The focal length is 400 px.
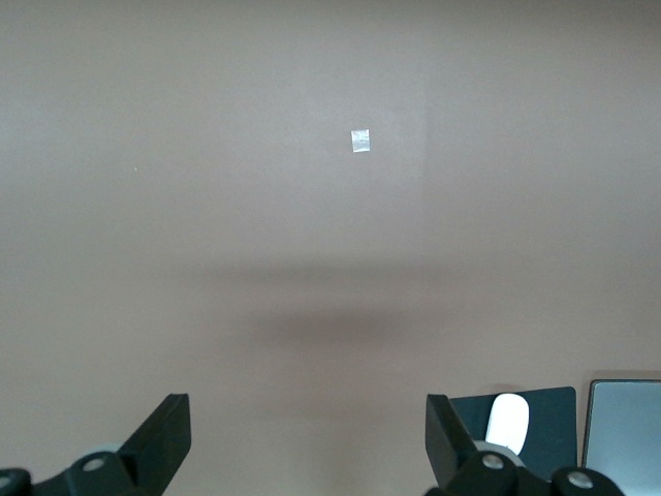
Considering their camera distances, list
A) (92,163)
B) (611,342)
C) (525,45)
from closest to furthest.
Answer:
1. (525,45)
2. (92,163)
3. (611,342)

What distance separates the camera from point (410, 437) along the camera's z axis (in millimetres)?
640

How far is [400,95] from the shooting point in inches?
21.81

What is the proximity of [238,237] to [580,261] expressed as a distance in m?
0.512

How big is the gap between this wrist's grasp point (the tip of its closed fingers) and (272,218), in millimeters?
444

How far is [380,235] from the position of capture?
0.589 m

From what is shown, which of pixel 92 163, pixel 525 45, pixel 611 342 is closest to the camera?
pixel 525 45

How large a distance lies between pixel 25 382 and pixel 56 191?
1.027 ft

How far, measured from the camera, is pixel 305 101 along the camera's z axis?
0.557 m

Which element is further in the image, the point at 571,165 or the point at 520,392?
the point at 520,392

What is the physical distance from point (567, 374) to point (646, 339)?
0.423ft

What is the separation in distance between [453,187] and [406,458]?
1.434 feet

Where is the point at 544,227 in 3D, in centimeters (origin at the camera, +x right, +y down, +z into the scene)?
(31.0, -3.6, 58.5)

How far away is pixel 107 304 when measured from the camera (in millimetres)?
611

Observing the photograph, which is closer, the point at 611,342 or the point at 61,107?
the point at 61,107

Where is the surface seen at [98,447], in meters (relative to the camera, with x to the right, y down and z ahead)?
(-0.385, 0.320, 0.650)

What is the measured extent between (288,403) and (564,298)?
17.93 inches

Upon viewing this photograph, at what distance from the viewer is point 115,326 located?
2.021ft

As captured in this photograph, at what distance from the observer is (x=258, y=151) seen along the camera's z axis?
570mm

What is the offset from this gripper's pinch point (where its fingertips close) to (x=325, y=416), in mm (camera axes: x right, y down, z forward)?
(-2, 200, 472)

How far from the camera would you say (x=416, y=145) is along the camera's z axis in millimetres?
567

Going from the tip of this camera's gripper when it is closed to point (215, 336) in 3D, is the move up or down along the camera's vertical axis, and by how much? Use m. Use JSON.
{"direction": "down", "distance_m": 0.067}

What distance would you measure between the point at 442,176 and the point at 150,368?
0.535 m

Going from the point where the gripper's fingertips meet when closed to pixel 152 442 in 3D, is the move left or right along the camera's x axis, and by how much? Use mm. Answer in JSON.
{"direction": "left", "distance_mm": 44}

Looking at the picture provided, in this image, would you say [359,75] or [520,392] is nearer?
[359,75]

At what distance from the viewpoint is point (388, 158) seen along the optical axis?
0.570 meters

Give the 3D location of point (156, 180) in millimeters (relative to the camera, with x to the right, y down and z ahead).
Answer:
(-258, -105, 579)
